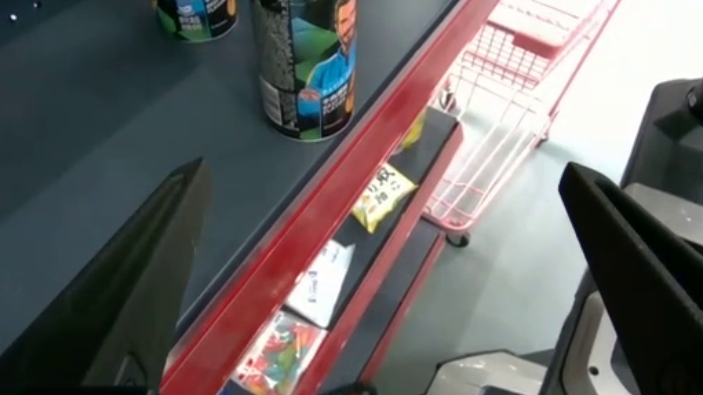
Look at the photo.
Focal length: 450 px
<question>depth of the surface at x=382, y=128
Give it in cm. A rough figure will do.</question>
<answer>36 cm</answer>
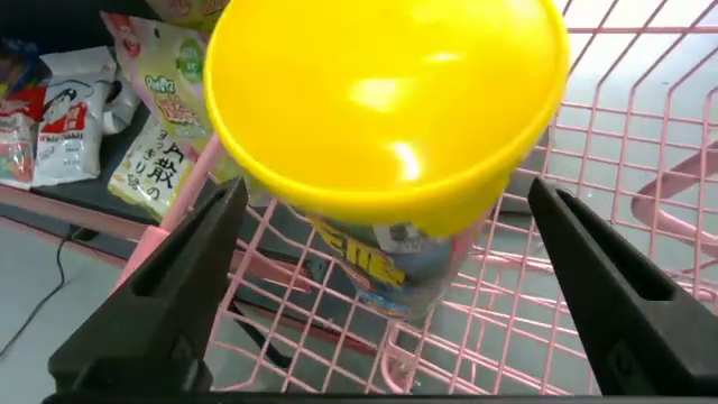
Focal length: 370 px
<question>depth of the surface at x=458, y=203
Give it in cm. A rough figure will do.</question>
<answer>6 cm</answer>
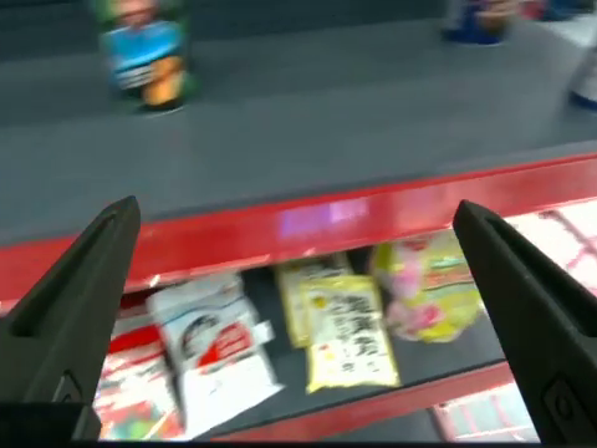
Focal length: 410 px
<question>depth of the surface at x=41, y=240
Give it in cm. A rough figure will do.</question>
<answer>23 cm</answer>
